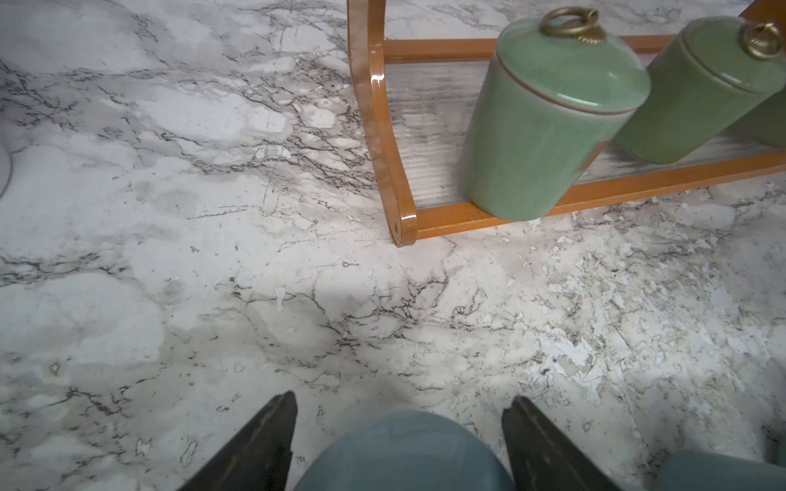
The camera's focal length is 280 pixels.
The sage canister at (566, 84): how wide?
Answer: 71 mm
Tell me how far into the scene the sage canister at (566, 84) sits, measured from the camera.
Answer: 122 mm
